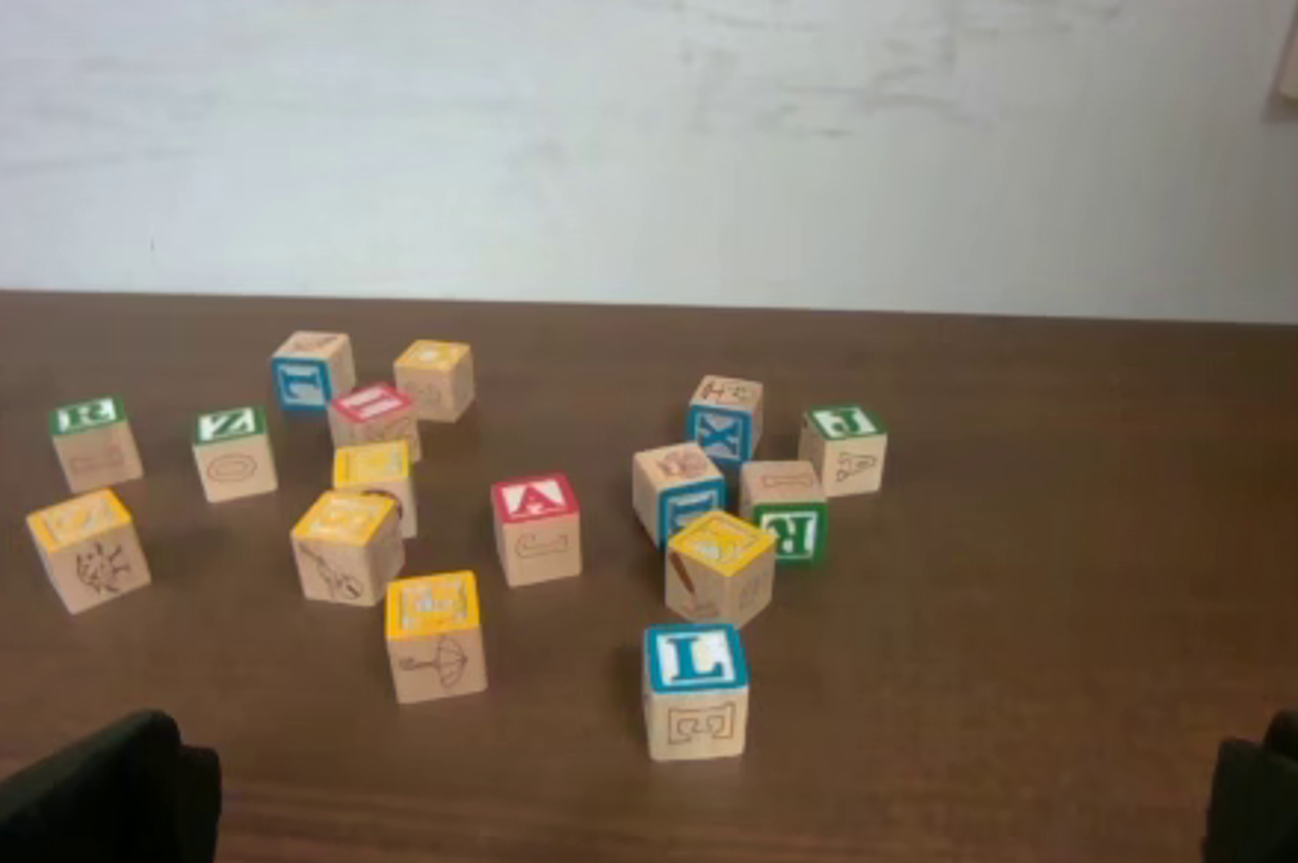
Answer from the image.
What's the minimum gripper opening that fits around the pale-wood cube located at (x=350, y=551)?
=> approx. 3.9 cm
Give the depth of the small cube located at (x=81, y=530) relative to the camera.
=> approx. 35.8 cm
